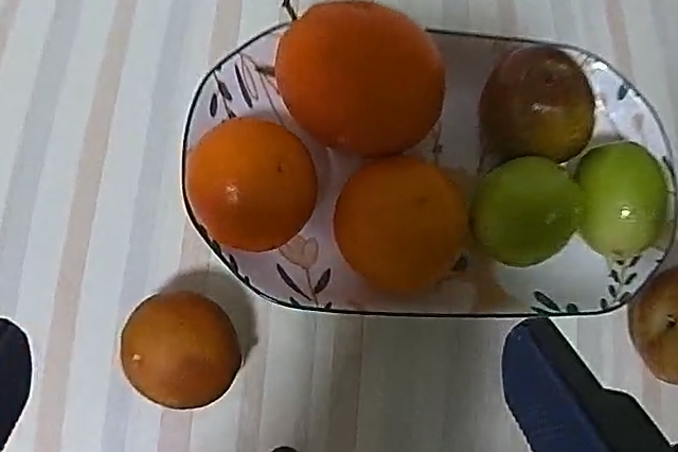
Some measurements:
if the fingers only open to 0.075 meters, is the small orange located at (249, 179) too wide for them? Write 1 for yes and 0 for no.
0
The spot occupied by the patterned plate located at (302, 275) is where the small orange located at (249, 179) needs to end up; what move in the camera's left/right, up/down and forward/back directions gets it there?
0.025 meters to the right, then 0.048 meters down, then 0.030 meters forward.
